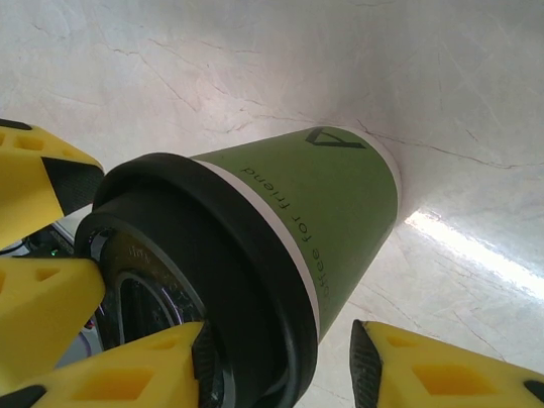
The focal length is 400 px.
What's the depth to the spot at pixel 87,174 (centimeters)? Use a full sentence.
=> Measured from the camera, the spot at pixel 87,174 is 16.1 cm away.
Range to the spot at pixel 161,277 (centimeters)? Use a full sentence.
=> Looking through the camera, the spot at pixel 161,277 is about 10.1 cm away.
Between the spot at pixel 164,391 and the spot at pixel 534,178, how far is it (centimeters)? Use a full sentence.
=> A straight line from the spot at pixel 534,178 to the spot at pixel 164,391 would be 15.0 cm long.
